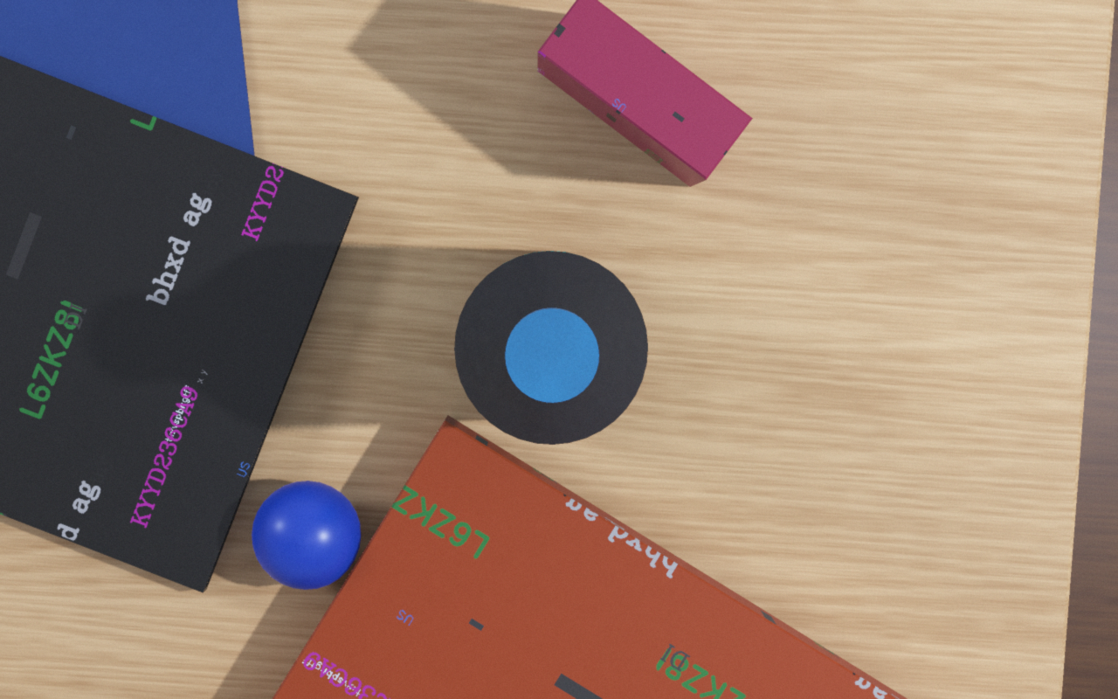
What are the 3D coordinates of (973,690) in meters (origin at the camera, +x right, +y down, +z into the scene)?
(0.169, 0.139, 0.910)

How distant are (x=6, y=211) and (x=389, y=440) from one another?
17.7 centimetres

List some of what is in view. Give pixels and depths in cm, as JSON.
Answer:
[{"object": "bottle", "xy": [551, 348], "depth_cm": 71.4}, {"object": "ball", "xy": [306, 535], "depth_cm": 86.2}]

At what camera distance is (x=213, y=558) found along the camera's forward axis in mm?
891

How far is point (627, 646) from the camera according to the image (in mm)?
878

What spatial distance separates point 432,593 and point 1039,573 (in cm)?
24.7

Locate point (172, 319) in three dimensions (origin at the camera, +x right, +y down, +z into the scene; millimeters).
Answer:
(-153, -12, 887)

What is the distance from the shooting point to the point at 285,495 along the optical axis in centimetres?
87.1

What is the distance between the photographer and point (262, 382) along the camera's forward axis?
88.9 centimetres

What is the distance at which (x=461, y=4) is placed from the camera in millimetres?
896

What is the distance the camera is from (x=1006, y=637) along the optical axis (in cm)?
90.9

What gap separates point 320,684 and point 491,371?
191mm

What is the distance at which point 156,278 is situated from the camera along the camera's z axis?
0.886 metres

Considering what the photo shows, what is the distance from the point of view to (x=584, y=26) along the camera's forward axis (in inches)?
31.80

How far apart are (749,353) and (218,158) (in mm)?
226
